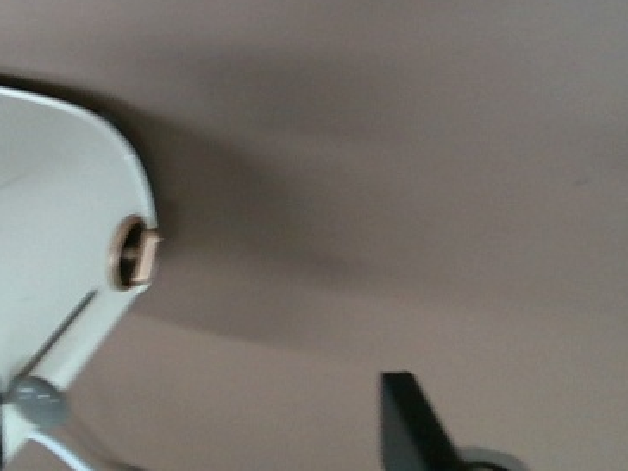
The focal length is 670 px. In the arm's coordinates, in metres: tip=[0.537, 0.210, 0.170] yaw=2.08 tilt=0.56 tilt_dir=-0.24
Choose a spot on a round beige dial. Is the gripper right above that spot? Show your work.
Round beige dial: at (131, 251)
Going straight down, the gripper lands at: (370, 76)
Error right in the picture ≈ -0.106 m
Error up in the picture ≈ -0.095 m
Picture right, in the arm's axes = (cos(yaw), sin(yaw)) = (cos(2.08), sin(2.08)) = (-0.487, 0.873)
Picture up, in the arm's axes = (-sin(yaw), cos(yaw)) = (-0.873, -0.487)
Move = error right × picture right + error up × picture up = -0.106 × (-0.487, 0.873) + (-0.095) × (-0.873, -0.487) = (0.135, -0.046) m
New position = tip + move = (0.537, 0.210) + (0.135, -0.046) = (0.672, 0.164) m
Length of the move = √(0.135² + (-0.046)²) = 0.143 m
Lined up (within 0.02 m)? 0.143 ≥ 0.02, so no
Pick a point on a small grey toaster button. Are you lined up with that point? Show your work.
Small grey toaster button: at (37, 397)
Going straight down, the gripper lands at: (370, 76)
Error right in the picture ≈ -0.093 m
Error up in the picture ≈ -0.092 m
Picture right, in the arm's axes = (cos(yaw), sin(yaw)) = (cos(2.08), sin(2.08)) = (-0.487, 0.873)
Picture up, in the arm's axes = (-sin(yaw), cos(yaw)) = (-0.873, -0.487)
Move = error right × picture right + error up × picture up = -0.093 × (-0.487, 0.873) + (-0.092) × (-0.873, -0.487) = (0.126, -0.036) m
New position = tip + move = (0.537, 0.210) + (0.126, -0.036) = (0.663, 0.174) m
Length of the move = √(0.126² + (-0.036)²) = 0.131 m
Lined up (within 0.02 m)? 0.131 ≥ 0.02, so no
